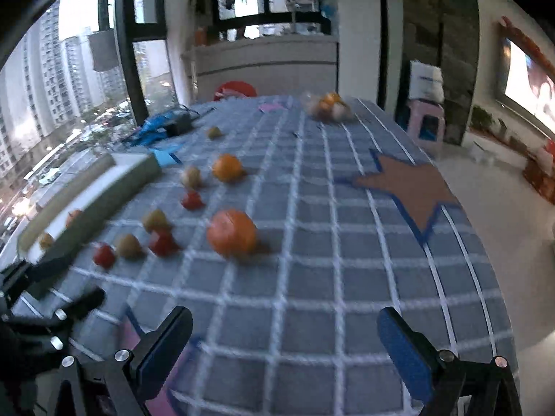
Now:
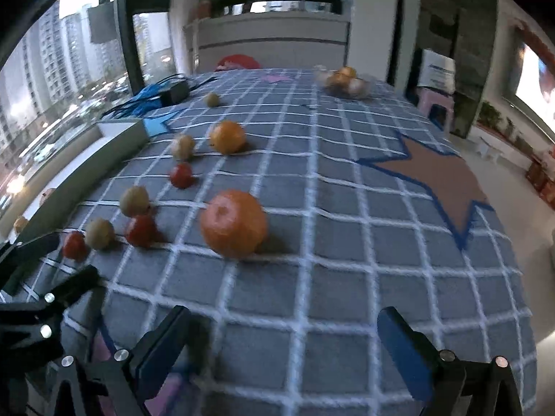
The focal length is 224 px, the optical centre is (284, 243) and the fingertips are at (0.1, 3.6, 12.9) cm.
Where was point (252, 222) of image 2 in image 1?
[246, 232]
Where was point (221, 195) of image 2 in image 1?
[222, 214]
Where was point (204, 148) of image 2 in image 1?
[209, 179]
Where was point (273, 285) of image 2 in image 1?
[260, 276]
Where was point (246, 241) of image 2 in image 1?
[242, 246]
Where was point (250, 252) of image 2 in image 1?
[244, 253]
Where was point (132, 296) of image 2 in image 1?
[155, 292]
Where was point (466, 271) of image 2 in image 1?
[426, 260]
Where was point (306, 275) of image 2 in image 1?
[285, 268]
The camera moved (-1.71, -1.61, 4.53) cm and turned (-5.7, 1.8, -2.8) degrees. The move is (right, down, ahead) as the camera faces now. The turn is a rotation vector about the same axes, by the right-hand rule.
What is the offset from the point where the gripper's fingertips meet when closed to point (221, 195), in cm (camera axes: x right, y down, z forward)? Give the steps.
In image 1: (222, 214)
Lens distortion: small
Corrected for the turn = (222, 214) rotated by (5.7, -1.8, 2.8) degrees = (215, 187)
Shift in y = 187 − 195 = -8 px, too small to triangulate
Depth ≈ 12.3 cm
Right of the camera ≈ -3.6 cm
Down from the camera ≈ -2.8 cm
Offset = (right, down, depth) − fingertips = (-3.6, -2.8, 12.3) − (0.1, 3.6, 12.9) = (-3.7, -6.4, -0.6) cm
Between the fingers? no
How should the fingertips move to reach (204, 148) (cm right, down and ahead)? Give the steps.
In image 1: (209, 179)
Lens distortion: too large to triangulate
Depth ≈ 21.6 cm
Right of the camera ≈ -8.7 cm
Down from the camera ≈ -10.4 cm
Offset = (right, down, depth) − fingertips = (-8.7, -10.4, 21.6) − (0.1, 3.6, 12.9) = (-8.8, -14.0, 8.7) cm
Between the fingers? no
